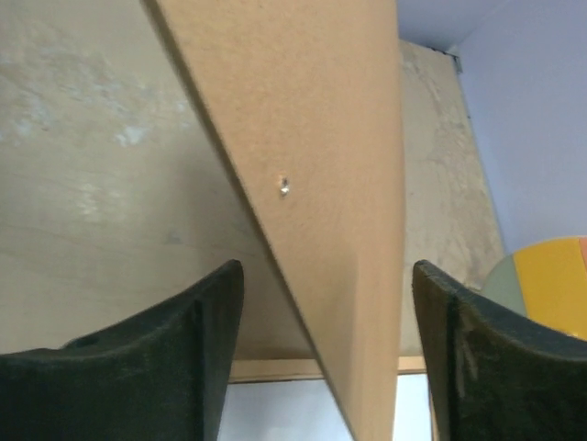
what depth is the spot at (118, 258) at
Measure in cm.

36.8 cm.

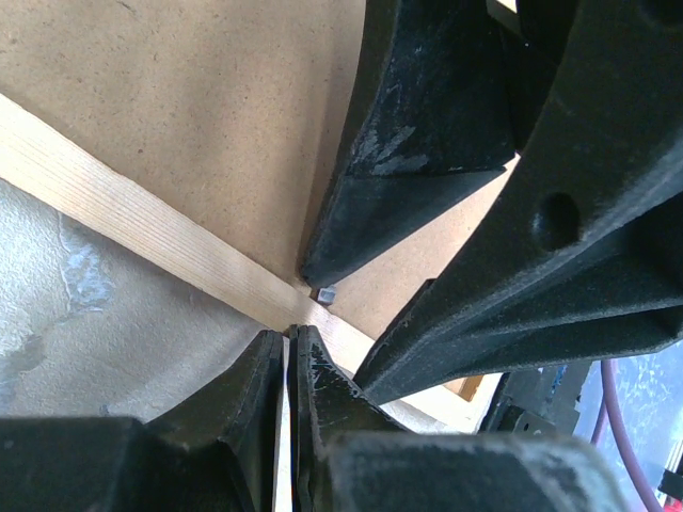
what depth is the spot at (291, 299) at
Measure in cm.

14.4 cm.

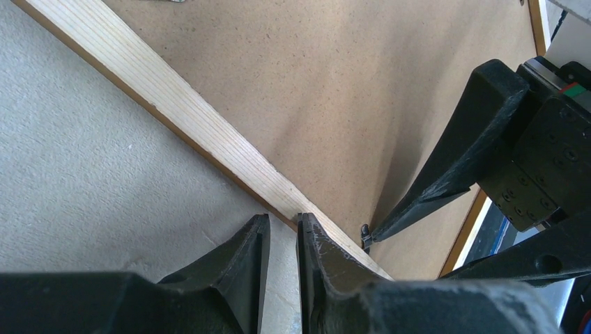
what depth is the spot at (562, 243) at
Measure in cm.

11.6 cm.

